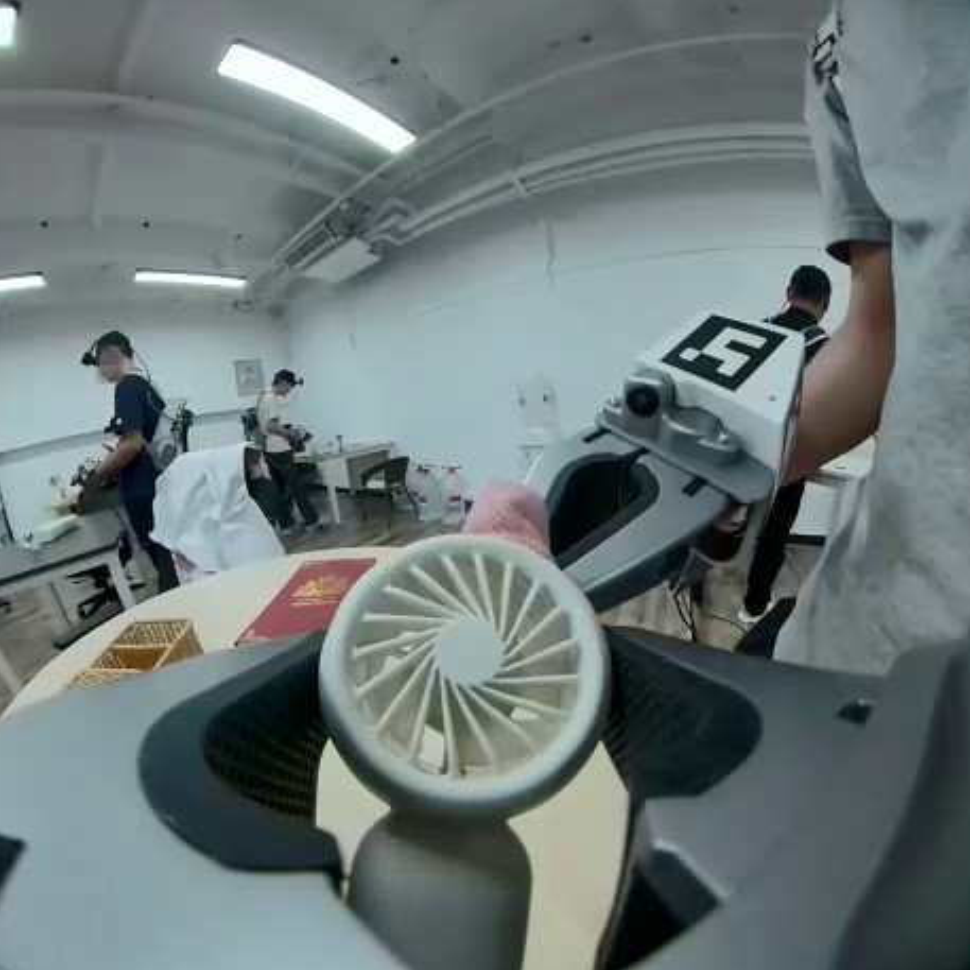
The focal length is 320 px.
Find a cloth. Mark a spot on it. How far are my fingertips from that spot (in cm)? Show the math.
Where the fingertips would meet: pixel (478, 624), depth ~ 11.0 cm
Cloth: pixel (504, 516), depth ~ 11.3 cm
Ahead = object depth - fingertip depth = 11.3 - 11.0 = 0.3 cm
Right of the fingertips ~ 0.9 cm
Down from the fingertips ~ -3.9 cm
Distance = sqrt(ahead**2 + right**2 + down**2) = sqrt(0.3**2 + 0.9**2 + (-3.9)**2) = 4.0 cm
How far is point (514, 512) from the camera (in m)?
0.114
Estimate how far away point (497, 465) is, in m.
3.062
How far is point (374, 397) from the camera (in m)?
3.831
